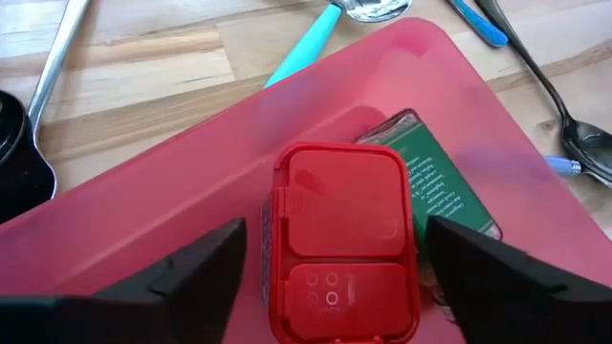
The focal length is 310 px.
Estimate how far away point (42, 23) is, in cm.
17.9
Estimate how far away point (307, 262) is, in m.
0.095
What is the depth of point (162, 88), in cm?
18.4
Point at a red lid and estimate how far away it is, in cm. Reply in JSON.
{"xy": [345, 290], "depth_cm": 9.3}
